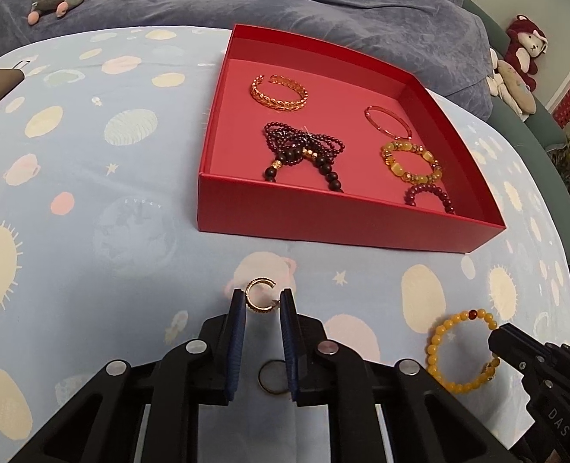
> How far does the spot at pixel (307, 118) lie from the point of view of this shot? No need to be exact. Answer in a sentence.
The depth of the spot at pixel (307, 118) is 24 cm.
> What's the range from the camera to the spot at pixel (406, 148)? No need to be exact. Answer in a sentence.
The distance between the lens and the spot at pixel (406, 148) is 26 cm.
> Could you estimate how far the spot at pixel (103, 225) is from the camera? No need to be exact. Answer in a sentence.
Along the camera's viewing axis, the spot at pixel (103, 225) is 14 cm out.
> So how much further back is the spot at pixel (101, 136) than the spot at pixel (322, 190), then? No need to be exact. Answer in a sentence.
The spot at pixel (101, 136) is more remote from the camera than the spot at pixel (322, 190) by 4 cm.
